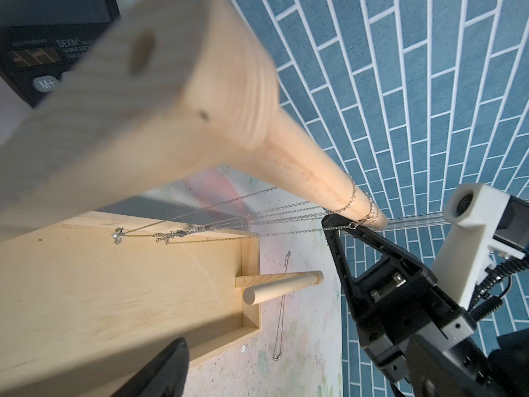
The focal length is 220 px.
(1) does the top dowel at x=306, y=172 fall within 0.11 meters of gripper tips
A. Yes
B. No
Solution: A.
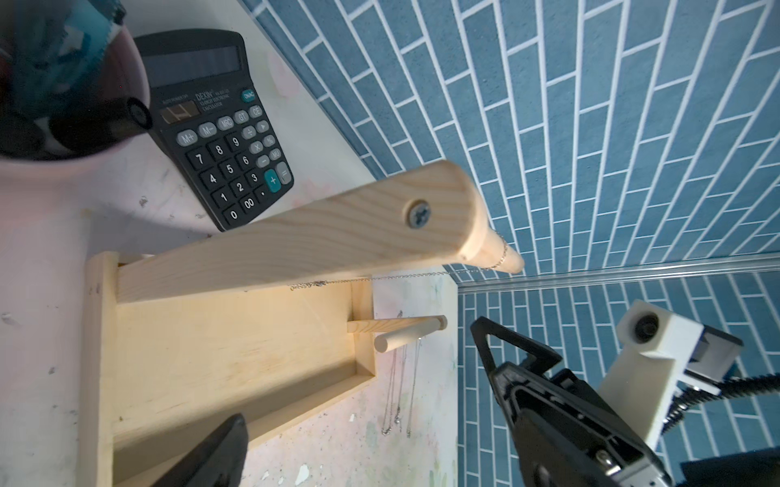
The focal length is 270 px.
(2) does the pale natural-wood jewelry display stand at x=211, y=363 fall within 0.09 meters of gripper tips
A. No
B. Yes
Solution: A.
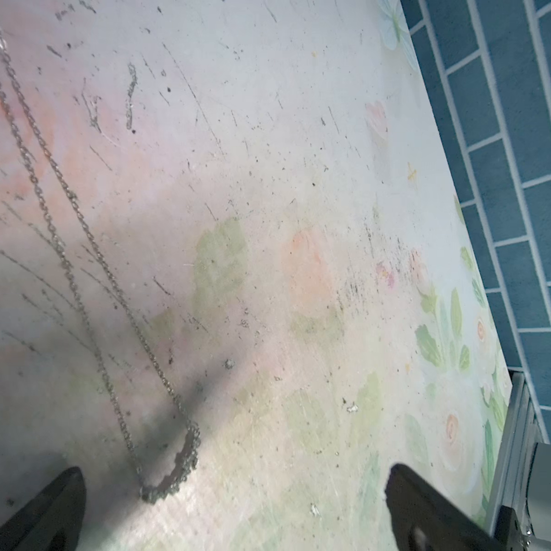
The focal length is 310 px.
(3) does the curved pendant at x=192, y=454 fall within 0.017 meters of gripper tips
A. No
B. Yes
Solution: A.
